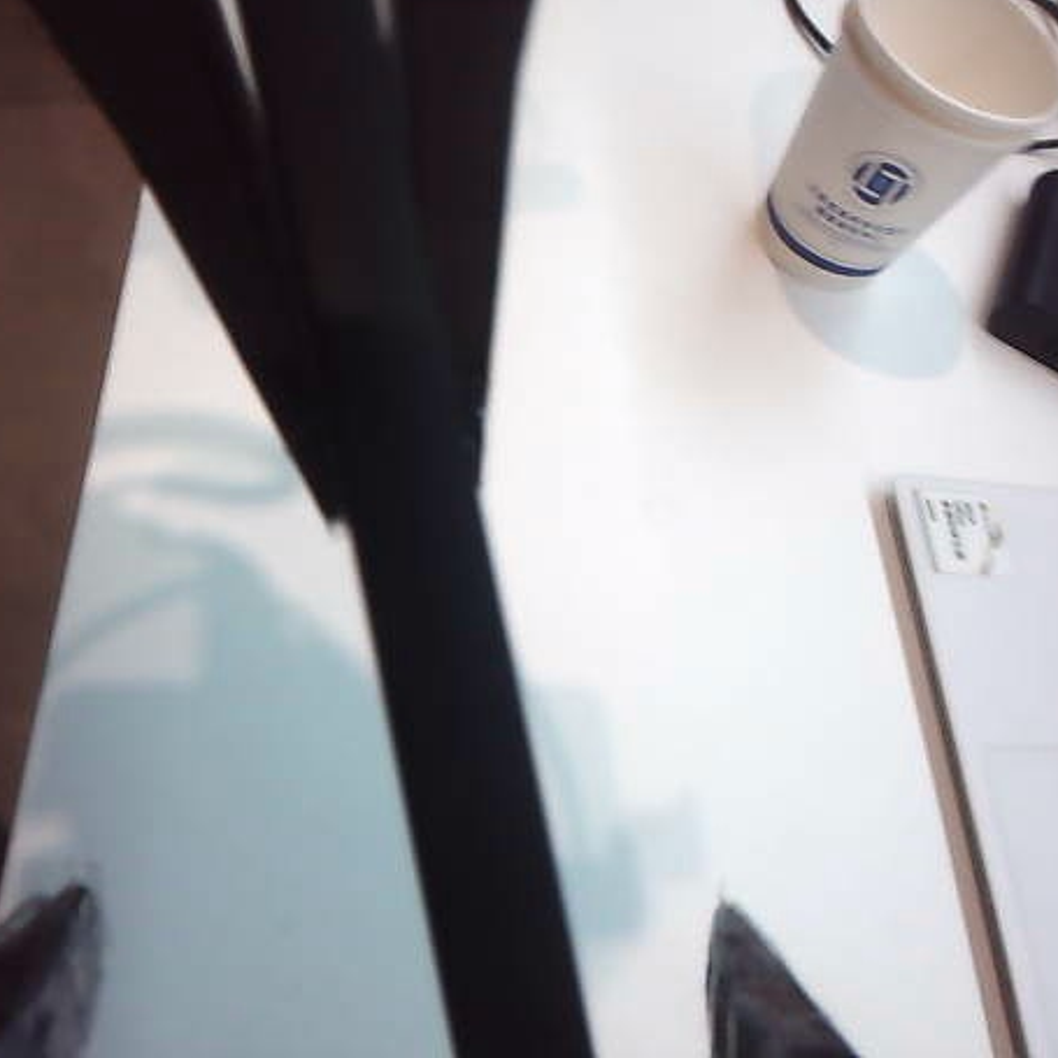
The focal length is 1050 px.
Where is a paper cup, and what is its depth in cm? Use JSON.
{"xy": [873, 145], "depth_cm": 34.1}
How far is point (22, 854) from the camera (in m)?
0.249
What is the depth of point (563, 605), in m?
0.314
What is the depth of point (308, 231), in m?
0.079
